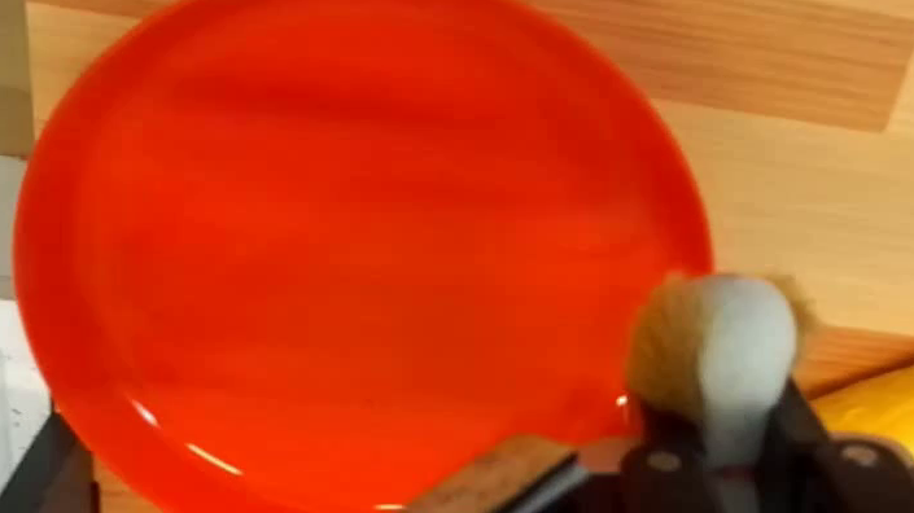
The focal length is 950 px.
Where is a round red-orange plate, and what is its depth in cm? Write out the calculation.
Position in the image: (358, 214)
Edges: (43, 370), (649, 107)
Size in pixels = sqrt((649 - 43)^2 + (370 - 107)^2) = 661 px
Real size ≈ 18.0 cm
Distance = focal length * real size / size in pixels = 950 * 18.0 / 661 = 25.9 cm
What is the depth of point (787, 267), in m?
0.272
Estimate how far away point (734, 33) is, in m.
0.239
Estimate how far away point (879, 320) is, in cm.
28.2
